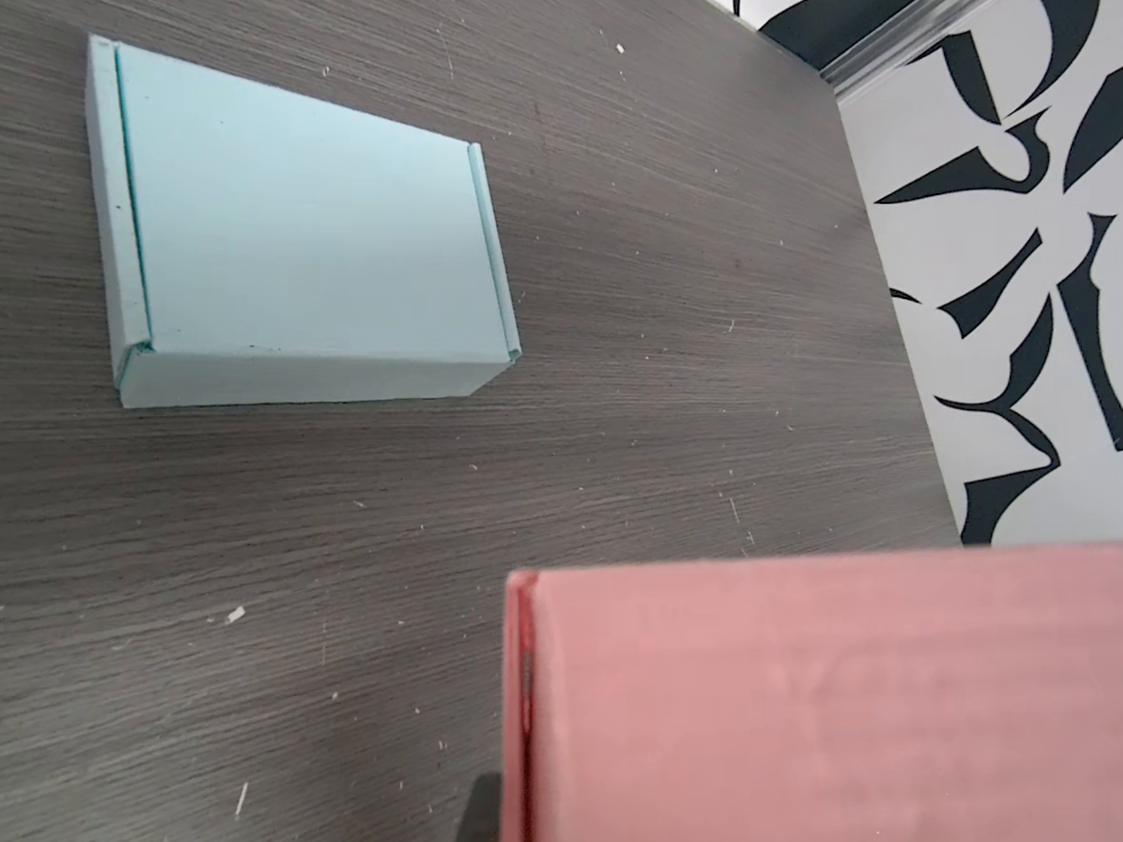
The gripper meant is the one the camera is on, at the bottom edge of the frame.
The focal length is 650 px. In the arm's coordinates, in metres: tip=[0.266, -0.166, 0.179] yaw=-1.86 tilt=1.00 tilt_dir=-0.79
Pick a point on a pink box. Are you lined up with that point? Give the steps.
Pink box: at (879, 787)
Spot straight below the gripper: (521, 819)
Error right in the picture ≈ 0.003 m
Error up in the picture ≈ 0.007 m
Picture right, in the arm's axes = (cos(yaw), sin(yaw)) = (cos(-1.86), sin(-1.86)) = (-0.285, -0.958)
Picture up, in the arm's axes = (-sin(yaw), cos(yaw)) = (0.958, -0.285)
Move = error right · picture right + error up · picture up = 0.003 · (-0.285, -0.958) + 0.007 · (0.958, -0.285) = (0.006, -0.005) m
New position = tip + move = (0.266, -0.166) + (0.006, -0.005) = (0.272, -0.171) m
Distance to move = √(0.006² + (-0.005)²) = 0.008 m
Lined up (within 0.02 m)? 0.008 < 0.02, so yes
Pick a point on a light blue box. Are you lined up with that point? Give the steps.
Light blue box: at (302, 259)
Spot straight below the gripper: (521, 819)
Error right in the picture ≈ -0.007 m
Error up in the picture ≈ 0.158 m
Picture right, in the arm's axes = (cos(yaw), sin(yaw)) = (cos(-1.86), sin(-1.86)) = (-0.285, -0.958)
Picture up, in the arm's axes = (-sin(yaw), cos(yaw)) = (0.958, -0.285)
Move = error right · picture right + error up · picture up = -0.007 · (-0.285, -0.958) + 0.158 · (0.958, -0.285) = (0.153, -0.038) m
New position = tip + move = (0.266, -0.166) + (0.153, -0.038) = (0.419, -0.204) m
Distance to move = √(0.153² + (-0.038)²) = 0.158 m
Lined up (within 0.02 m)? 0.158 ≥ 0.02, so no
